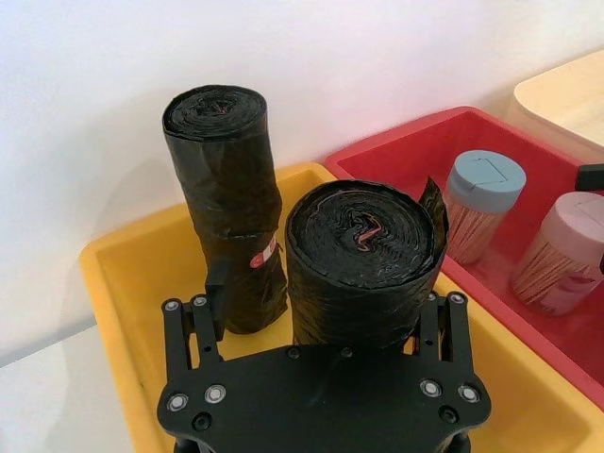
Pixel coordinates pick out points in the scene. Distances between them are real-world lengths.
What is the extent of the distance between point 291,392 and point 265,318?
0.446 feet

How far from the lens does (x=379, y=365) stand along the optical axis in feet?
0.364

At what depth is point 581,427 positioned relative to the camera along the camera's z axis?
149 mm

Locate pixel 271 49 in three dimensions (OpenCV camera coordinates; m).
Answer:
(-0.020, -0.108, 0.234)

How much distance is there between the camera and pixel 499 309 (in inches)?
7.35

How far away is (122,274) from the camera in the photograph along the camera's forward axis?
237 mm

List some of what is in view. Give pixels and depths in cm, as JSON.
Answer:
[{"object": "black crinkled plastic roll", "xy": [225, 190], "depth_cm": 15.9}]

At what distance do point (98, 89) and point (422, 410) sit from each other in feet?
0.658

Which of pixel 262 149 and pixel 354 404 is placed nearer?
pixel 354 404

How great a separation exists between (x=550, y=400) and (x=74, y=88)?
26.2 cm

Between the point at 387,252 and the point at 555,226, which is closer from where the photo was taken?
the point at 387,252

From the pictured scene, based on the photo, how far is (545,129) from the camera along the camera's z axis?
32.6 centimetres

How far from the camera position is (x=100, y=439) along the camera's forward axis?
0.207 metres

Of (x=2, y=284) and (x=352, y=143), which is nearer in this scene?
(x=2, y=284)

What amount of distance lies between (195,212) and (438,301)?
0.370ft

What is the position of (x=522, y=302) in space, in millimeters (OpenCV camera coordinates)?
(164, 61, 276)

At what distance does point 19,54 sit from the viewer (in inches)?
6.37

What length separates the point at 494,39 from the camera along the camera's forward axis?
34.9 centimetres
